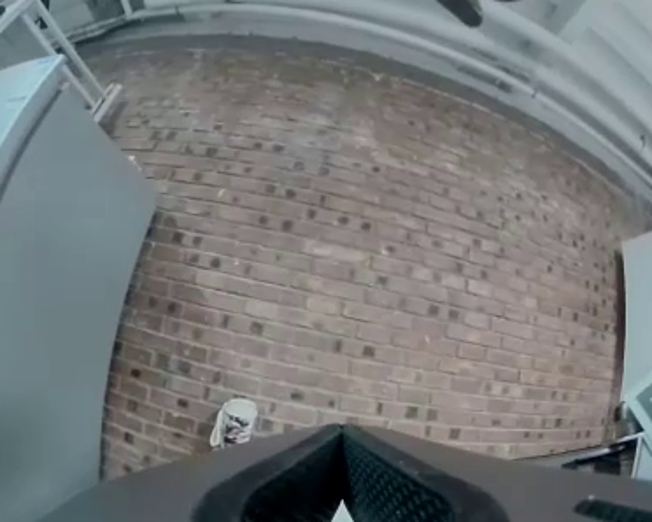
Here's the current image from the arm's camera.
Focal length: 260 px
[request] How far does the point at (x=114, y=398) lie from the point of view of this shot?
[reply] 666 millimeters
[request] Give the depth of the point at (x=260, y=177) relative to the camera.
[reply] 914 millimeters
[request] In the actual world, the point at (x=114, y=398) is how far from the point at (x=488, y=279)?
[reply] 1366 millimeters
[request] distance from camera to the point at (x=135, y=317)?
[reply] 749 millimeters
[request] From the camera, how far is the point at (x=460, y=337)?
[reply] 808 millimeters
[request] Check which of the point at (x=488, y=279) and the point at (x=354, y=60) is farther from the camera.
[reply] the point at (x=354, y=60)
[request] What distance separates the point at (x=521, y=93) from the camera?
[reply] 1123 millimeters
